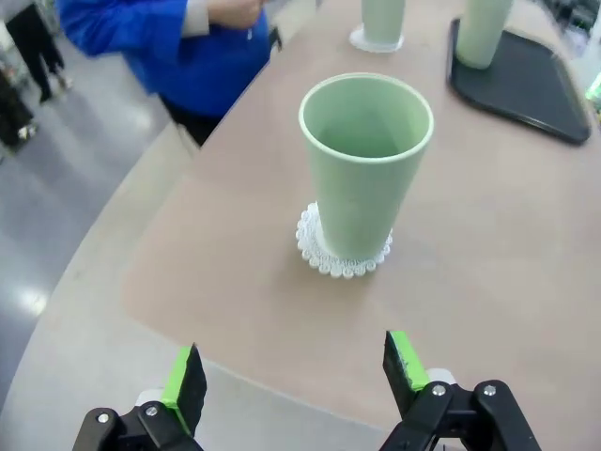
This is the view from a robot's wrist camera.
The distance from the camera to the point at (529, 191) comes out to 14.2 inches.
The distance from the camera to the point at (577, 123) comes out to 16.4 inches.
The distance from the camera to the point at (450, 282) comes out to 12.3 inches.
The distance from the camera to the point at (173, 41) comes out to 19.6 inches.
